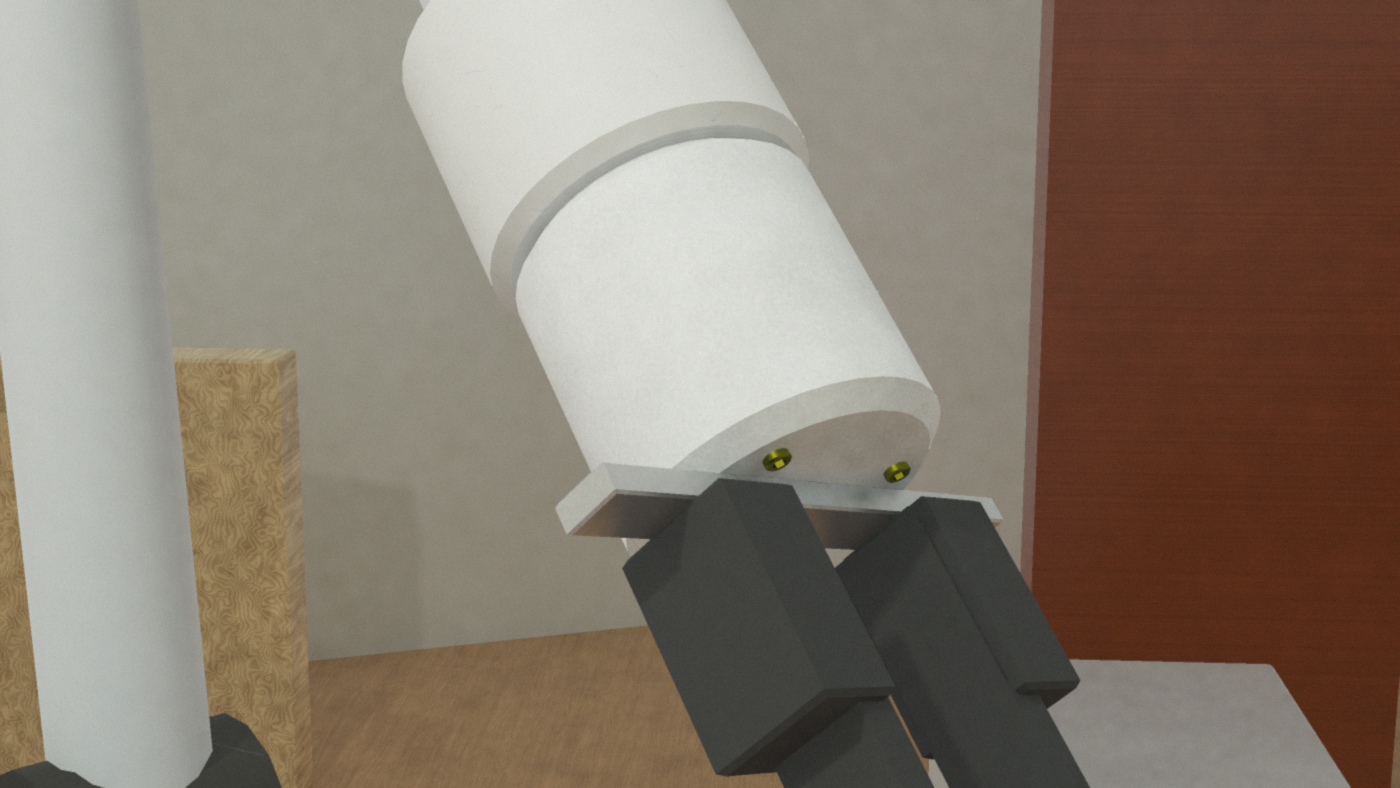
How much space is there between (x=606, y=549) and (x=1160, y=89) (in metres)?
1.283

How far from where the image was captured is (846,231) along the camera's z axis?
3.293m

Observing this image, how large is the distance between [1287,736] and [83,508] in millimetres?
1175

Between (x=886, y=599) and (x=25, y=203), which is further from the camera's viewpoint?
(x=25, y=203)

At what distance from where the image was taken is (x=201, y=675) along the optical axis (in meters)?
0.549

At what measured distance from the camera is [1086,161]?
2425mm

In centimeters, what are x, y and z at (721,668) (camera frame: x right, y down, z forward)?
(0.3, 4.3, 31.0)

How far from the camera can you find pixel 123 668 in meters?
0.528

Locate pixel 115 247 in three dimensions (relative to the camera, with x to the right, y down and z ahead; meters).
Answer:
(-0.153, -0.038, 0.518)

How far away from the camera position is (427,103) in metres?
0.381

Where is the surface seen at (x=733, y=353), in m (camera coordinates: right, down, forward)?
(0.006, -0.007, 0.330)

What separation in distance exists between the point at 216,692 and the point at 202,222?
0.760 metres

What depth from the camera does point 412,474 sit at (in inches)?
123.39

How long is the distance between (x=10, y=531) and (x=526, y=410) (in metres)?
0.893

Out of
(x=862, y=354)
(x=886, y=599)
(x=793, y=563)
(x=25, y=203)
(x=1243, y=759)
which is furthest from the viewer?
(x=1243, y=759)

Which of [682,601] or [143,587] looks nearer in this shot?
[682,601]

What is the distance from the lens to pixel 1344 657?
2533mm

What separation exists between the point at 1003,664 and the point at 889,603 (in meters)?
0.026

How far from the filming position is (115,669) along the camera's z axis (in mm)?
527

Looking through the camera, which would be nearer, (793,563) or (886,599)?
(793,563)

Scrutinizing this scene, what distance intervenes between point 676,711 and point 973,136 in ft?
3.629

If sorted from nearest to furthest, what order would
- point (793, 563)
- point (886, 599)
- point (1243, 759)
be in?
point (793, 563), point (886, 599), point (1243, 759)

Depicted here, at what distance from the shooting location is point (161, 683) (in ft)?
1.751
